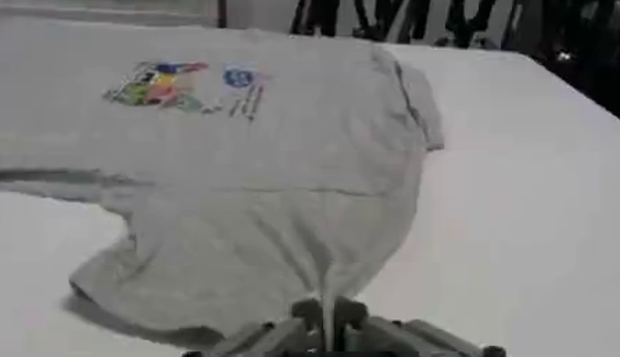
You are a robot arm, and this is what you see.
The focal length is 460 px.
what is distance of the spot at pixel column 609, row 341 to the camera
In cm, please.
25.3 centimetres
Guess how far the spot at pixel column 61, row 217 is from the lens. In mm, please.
296 millimetres
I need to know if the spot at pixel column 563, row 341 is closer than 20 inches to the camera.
Yes
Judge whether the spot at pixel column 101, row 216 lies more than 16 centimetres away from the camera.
Yes
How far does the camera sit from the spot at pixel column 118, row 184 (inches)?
12.8 inches
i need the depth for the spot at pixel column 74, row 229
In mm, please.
287 millimetres
